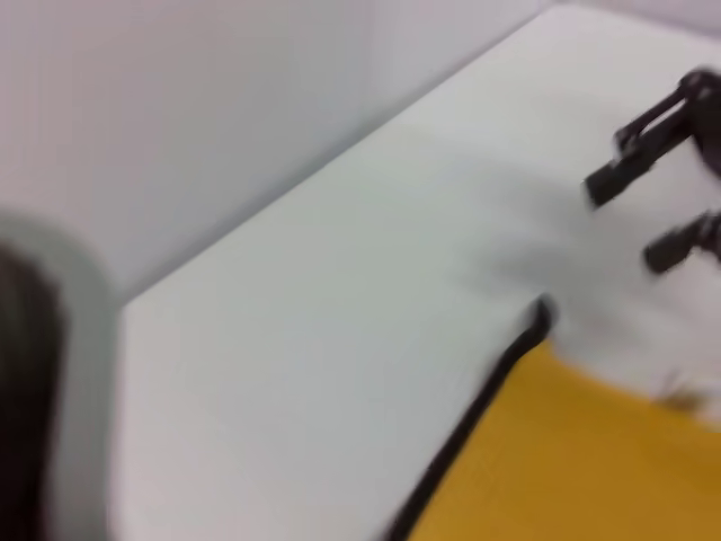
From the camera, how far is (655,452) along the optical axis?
0.35 meters

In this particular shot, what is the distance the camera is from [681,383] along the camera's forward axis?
15.57 inches

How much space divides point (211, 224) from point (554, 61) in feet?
1.46

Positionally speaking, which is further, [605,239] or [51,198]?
[605,239]

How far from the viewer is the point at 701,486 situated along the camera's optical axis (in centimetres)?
34.1

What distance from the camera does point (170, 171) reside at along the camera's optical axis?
42.7 cm

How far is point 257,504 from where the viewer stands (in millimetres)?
328

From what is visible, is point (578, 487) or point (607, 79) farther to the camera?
point (607, 79)

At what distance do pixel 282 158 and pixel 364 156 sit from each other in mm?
86

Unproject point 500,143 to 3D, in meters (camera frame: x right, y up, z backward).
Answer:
(0.128, 0.113, -0.597)

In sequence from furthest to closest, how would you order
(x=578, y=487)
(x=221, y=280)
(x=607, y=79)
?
1. (x=607, y=79)
2. (x=221, y=280)
3. (x=578, y=487)

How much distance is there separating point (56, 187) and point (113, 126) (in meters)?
0.04

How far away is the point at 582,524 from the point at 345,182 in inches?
12.26

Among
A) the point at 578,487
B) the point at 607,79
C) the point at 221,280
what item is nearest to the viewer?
the point at 578,487

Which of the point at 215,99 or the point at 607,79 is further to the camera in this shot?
the point at 607,79

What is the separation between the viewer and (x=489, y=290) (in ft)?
1.48

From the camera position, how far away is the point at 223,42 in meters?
0.41

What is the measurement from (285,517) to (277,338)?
116 millimetres

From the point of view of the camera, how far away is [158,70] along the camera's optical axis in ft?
1.25

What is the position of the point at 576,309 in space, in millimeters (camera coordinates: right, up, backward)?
(143, -23, -441)

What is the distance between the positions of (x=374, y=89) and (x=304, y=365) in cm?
28.1

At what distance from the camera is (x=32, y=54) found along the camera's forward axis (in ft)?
1.05

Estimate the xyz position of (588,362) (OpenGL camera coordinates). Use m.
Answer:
(0.138, -0.052, -0.405)
